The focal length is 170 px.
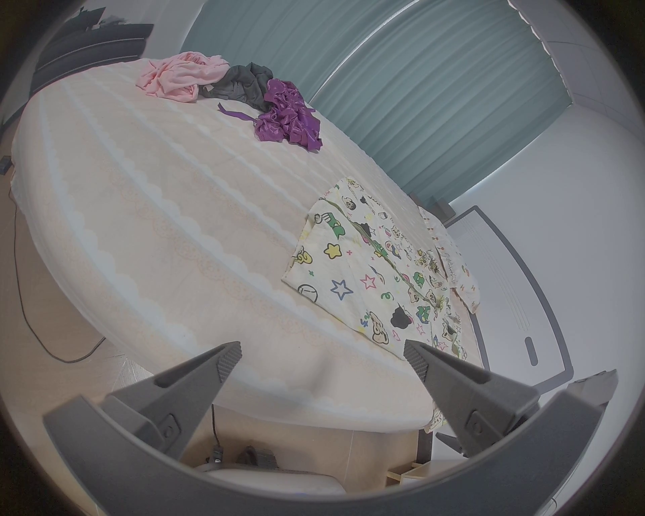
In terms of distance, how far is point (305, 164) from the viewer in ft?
1.204

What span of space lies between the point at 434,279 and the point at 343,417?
1.799 feet

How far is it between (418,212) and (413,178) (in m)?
0.588

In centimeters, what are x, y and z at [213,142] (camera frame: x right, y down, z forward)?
(-16.8, -18.1, 21.5)

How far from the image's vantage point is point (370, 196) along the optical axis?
0.508 metres

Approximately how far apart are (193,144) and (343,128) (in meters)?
1.479

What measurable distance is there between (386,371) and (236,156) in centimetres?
38.3

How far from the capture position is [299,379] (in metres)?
0.136

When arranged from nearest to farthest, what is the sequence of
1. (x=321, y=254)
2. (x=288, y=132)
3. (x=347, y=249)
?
(x=321, y=254), (x=347, y=249), (x=288, y=132)

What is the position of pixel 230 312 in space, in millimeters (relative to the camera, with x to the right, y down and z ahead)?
(-74, 44, 129)

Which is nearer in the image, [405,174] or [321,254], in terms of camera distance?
[321,254]

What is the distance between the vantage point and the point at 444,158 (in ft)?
4.137

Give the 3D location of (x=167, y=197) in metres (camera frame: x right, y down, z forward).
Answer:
(-0.152, -0.061, 0.133)

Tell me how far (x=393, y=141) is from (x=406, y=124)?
19.0cm

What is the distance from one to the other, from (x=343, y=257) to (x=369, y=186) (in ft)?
1.620

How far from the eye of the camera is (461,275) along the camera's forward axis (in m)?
0.702

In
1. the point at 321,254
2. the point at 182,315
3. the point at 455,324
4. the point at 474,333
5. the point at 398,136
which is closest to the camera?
the point at 182,315

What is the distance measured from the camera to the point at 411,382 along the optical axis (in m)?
0.219

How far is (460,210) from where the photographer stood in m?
1.346

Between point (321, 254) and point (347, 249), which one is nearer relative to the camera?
point (321, 254)

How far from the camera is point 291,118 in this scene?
14.39 inches

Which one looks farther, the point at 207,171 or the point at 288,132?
the point at 288,132

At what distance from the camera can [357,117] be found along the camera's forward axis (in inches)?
46.43
